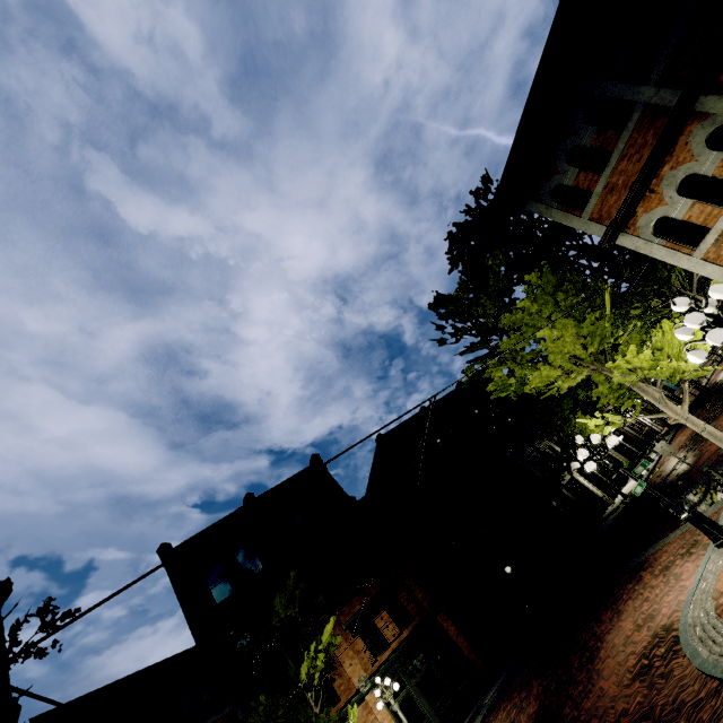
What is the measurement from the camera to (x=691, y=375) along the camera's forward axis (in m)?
8.85

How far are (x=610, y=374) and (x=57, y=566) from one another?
110 metres

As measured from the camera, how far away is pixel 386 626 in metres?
17.8

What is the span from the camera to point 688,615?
25.7 ft

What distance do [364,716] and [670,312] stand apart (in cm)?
2328

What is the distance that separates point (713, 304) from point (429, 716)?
20237mm

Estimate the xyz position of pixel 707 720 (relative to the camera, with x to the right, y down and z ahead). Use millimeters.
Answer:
(5260, 5449, 5492)

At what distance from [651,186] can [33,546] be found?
368 feet

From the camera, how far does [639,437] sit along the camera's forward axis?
3183 cm

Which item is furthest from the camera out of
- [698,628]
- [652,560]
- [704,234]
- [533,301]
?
[652,560]

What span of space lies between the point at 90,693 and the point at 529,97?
23561 millimetres

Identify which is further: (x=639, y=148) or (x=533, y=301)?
(x=533, y=301)

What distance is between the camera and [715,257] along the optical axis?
8.56 m

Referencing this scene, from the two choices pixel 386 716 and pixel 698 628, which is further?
pixel 386 716

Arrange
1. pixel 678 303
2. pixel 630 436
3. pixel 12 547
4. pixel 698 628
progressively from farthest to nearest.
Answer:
1. pixel 12 547
2. pixel 630 436
3. pixel 698 628
4. pixel 678 303

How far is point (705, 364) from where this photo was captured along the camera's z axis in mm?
44781

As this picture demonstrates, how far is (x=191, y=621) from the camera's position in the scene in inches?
708

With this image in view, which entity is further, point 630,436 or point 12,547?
point 12,547

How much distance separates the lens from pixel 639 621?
9633 mm

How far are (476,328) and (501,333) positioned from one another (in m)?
1.87

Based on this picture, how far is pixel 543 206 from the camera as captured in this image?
429 inches

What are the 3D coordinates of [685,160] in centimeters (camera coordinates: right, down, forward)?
(751, -465, 839)

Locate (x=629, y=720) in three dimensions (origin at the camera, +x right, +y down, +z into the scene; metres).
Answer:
(5.25, 7.02, 7.07)
